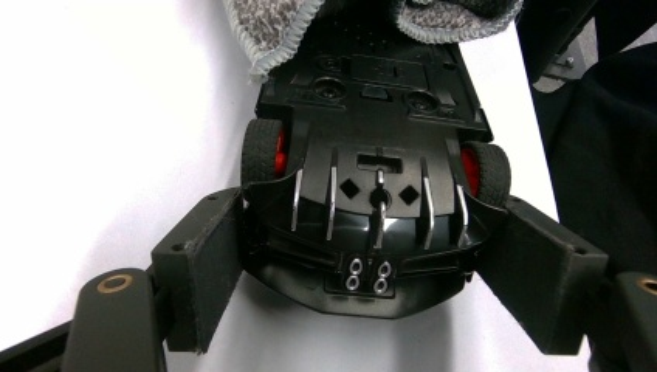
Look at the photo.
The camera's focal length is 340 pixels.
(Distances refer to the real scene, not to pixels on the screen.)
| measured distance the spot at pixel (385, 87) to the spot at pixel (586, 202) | 21 centimeters |
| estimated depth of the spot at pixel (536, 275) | 7 centimeters |
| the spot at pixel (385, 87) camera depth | 9 centimeters |
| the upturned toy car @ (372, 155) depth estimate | 8 centimeters |
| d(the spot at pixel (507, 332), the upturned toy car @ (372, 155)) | 8 centimeters |
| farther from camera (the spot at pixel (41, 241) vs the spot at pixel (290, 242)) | the spot at pixel (41, 241) |
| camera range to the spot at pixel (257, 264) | 8 centimeters |
